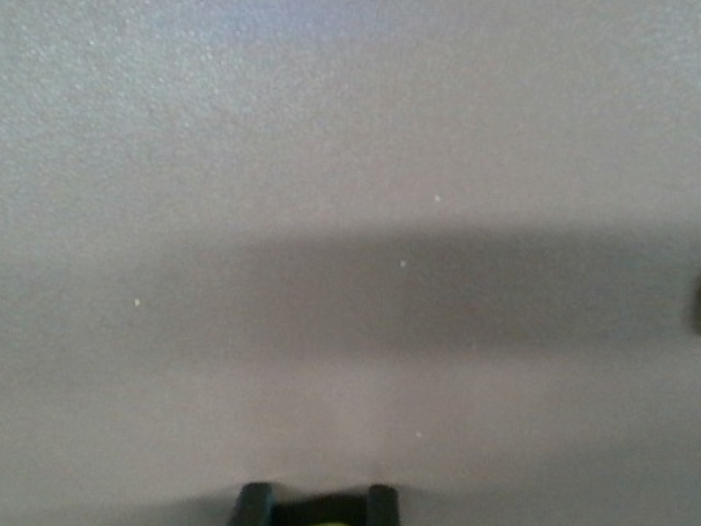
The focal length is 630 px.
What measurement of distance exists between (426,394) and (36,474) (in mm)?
98

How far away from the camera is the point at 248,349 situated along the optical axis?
149 millimetres

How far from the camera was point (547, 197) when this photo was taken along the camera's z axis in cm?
14.5

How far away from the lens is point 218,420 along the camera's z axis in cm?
15.2

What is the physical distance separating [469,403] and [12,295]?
11.1cm

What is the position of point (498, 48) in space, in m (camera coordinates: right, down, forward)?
(0.033, -0.047, 0.140)

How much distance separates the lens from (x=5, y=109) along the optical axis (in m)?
0.142

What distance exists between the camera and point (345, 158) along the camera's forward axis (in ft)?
0.471

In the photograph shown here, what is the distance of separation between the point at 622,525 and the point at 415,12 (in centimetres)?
13.5

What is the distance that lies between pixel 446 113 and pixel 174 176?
63 millimetres

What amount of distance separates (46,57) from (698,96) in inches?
5.73

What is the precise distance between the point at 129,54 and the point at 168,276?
0.049 m

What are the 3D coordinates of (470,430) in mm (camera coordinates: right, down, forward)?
(30, 41, 152)

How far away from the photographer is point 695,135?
0.143 metres

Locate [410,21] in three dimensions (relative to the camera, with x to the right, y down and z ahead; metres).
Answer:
(0.013, -0.052, 0.140)

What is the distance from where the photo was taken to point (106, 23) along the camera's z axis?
0.460 feet

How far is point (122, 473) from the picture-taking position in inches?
6.04

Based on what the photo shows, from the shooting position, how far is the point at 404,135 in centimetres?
14.3
